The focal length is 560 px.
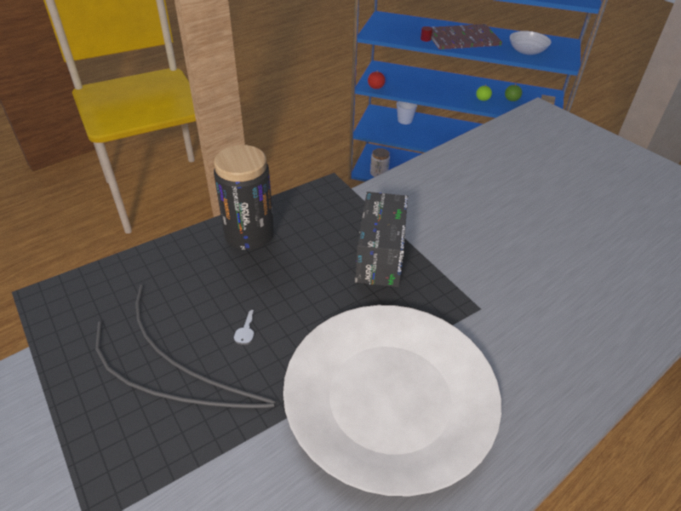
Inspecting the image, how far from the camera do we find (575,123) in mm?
1160

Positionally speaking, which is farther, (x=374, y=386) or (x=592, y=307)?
(x=592, y=307)

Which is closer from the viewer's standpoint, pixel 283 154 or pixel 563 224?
pixel 563 224

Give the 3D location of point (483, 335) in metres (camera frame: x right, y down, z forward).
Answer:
(0.194, 0.108, 0.759)

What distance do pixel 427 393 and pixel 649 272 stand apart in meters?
0.427

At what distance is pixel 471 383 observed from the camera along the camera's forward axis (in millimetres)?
687

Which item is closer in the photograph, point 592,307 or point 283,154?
point 592,307

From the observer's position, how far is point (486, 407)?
65.8cm

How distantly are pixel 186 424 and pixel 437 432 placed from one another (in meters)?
0.293

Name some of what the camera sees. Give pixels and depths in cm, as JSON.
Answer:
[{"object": "jar", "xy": [244, 196], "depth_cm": 78.8}, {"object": "box", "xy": [381, 239], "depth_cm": 78.1}, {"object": "key", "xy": [245, 332], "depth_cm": 74.8}]

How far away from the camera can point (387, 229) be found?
2.614ft

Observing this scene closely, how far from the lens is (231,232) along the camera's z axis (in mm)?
844

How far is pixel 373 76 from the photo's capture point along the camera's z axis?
7.361ft

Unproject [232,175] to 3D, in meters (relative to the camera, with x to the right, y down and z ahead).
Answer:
(-0.148, -0.111, 0.766)

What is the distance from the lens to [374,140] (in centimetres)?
241.2

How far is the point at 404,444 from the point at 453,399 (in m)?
0.087

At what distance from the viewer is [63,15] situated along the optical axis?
2.031m

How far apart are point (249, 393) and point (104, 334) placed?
0.225 metres
